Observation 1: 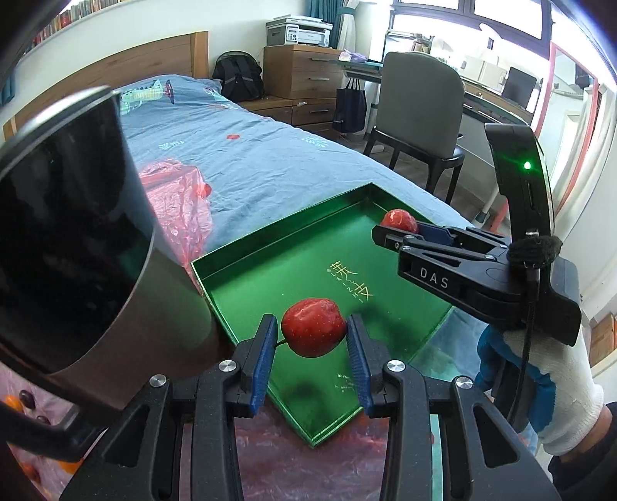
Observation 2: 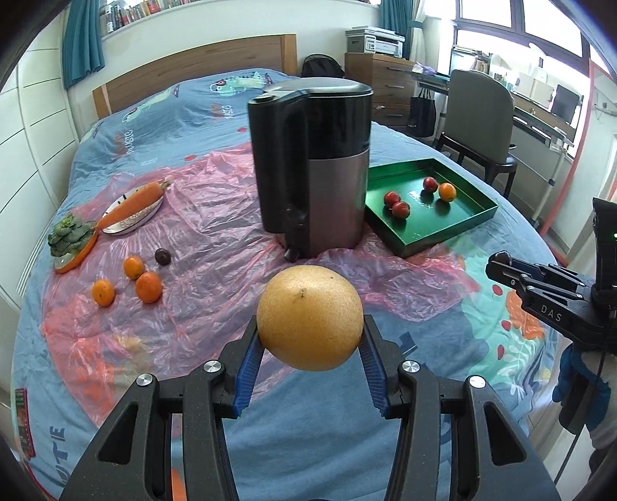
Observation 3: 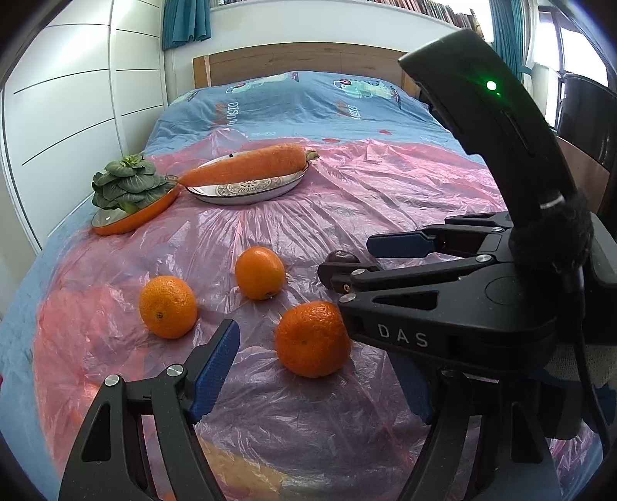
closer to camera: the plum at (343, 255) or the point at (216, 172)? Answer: plum at (343, 255)
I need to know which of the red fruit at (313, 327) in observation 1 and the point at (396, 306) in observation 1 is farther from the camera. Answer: point at (396, 306) in observation 1
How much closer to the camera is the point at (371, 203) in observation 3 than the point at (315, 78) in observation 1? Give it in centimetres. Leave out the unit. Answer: 104.5
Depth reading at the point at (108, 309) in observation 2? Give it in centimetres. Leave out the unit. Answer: 27.7
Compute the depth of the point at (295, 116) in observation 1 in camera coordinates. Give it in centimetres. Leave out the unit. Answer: 143.5
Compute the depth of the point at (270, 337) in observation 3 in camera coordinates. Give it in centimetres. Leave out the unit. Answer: 14.4
